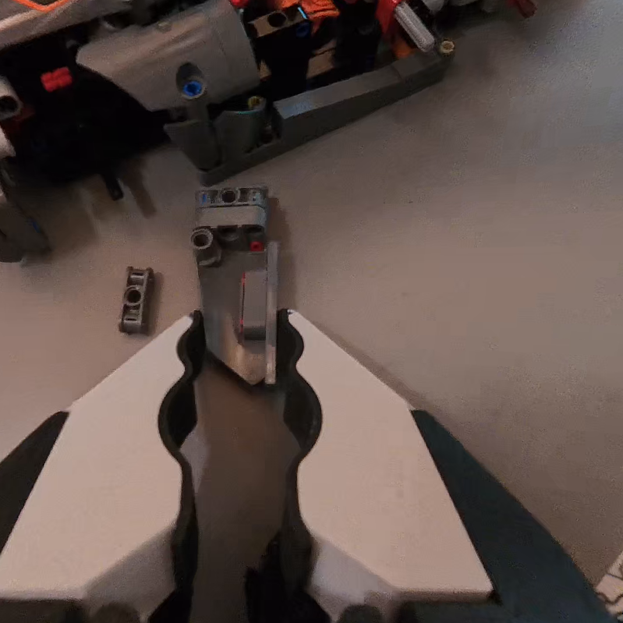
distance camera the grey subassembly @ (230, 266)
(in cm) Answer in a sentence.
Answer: The camera sees the grey subassembly @ (230, 266) at a depth of 15.5 cm.
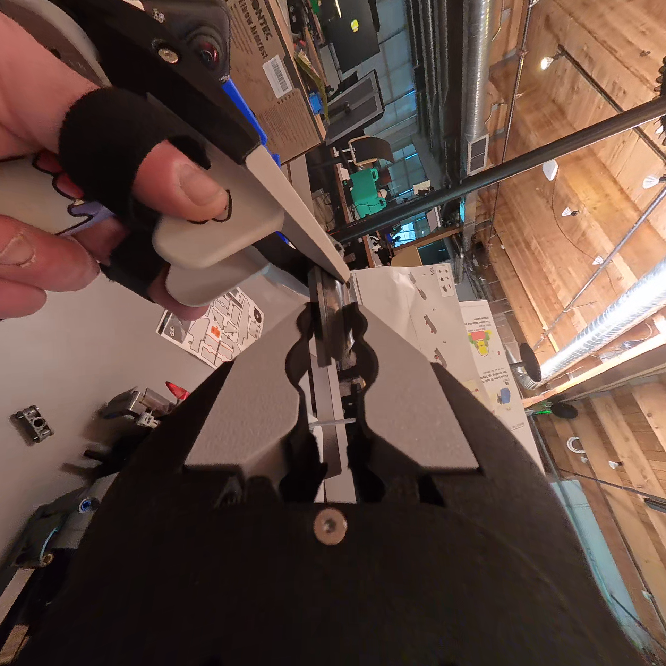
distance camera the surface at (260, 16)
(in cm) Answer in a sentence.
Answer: The camera sees the surface at (260, 16) at a depth of 54.5 cm.
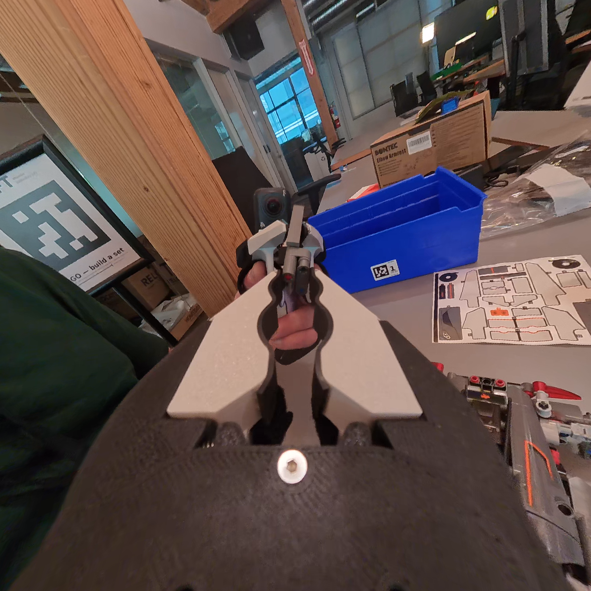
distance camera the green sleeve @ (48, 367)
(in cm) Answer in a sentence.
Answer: The camera sees the green sleeve @ (48, 367) at a depth of 24.3 cm.
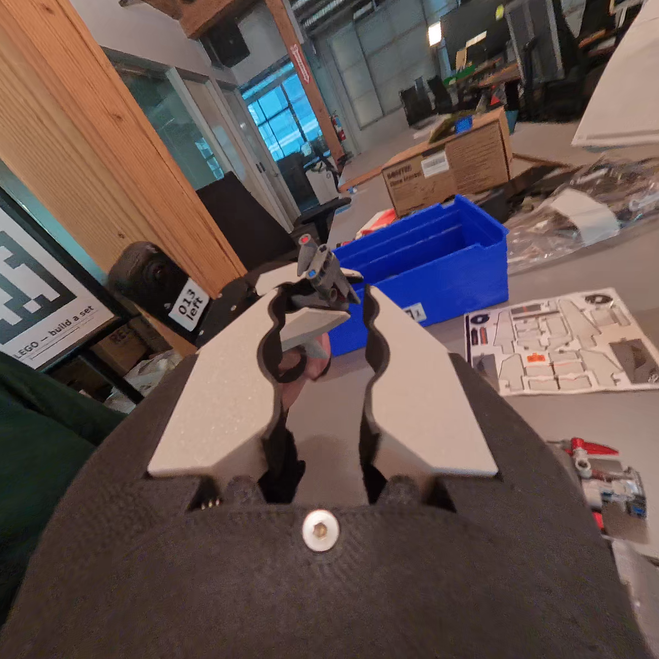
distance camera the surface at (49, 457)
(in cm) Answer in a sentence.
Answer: The camera sees the surface at (49, 457) at a depth of 27.1 cm.
